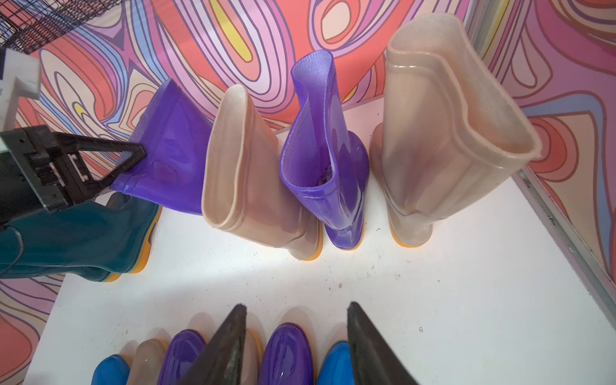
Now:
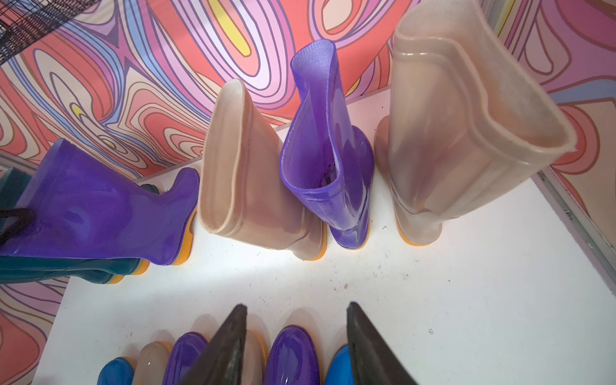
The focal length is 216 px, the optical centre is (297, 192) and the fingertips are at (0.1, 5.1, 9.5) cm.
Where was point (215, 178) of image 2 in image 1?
[218, 176]
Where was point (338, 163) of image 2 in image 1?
[334, 164]
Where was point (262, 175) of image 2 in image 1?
[262, 175]
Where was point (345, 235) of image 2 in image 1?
[340, 235]
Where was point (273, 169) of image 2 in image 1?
[272, 169]
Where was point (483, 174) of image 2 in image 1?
[464, 177]
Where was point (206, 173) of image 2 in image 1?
[209, 172]
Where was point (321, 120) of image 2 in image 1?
[319, 125]
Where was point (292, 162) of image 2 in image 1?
[291, 163]
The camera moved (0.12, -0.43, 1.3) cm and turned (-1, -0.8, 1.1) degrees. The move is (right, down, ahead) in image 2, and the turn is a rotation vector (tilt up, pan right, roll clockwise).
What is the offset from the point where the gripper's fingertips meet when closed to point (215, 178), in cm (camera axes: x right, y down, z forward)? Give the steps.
In image 1: (218, 176)
Lens distortion: small
With the camera's turn undone = (218, 176) rotated by (1, 0.8, -1.1) degrees = (221, 174)
Parallax in x = 221 - 215 = 6 px, too small to triangulate
Estimated depth ≈ 20.3 cm
Right of the camera = (x - centre x) * depth / focal length = (215 - 297) * 20.3 / 216 = -7.7 cm
Down from the camera = (y - centre y) * depth / focal length = (178 - 192) * 20.3 / 216 = -1.3 cm
Offset = (right, down, depth) - fingertips = (-7.7, -1.3, 20.3) - (0.1, 5.1, 9.5) = (-7.8, -6.4, 10.8) cm
Would closing now pinch that exact spot? no
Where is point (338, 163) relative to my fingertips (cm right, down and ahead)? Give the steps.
In image 1: (334, 164)
Lens distortion: small
With the camera's turn undone = (334, 164) rotated by (1, 0.8, -1.1) degrees = (337, 159)
Parallax in y = 159 - 163 = -4 px, too small to triangulate
Estimated depth ≈ 15.3 cm
Right of the camera ≈ 3.0 cm
Down from the camera ≈ -1.9 cm
Offset = (right, down, depth) - fingertips = (3.0, -1.9, 15.3) - (0.1, 5.1, 9.5) = (2.9, -7.0, 5.8) cm
Would closing now pinch that exact spot? no
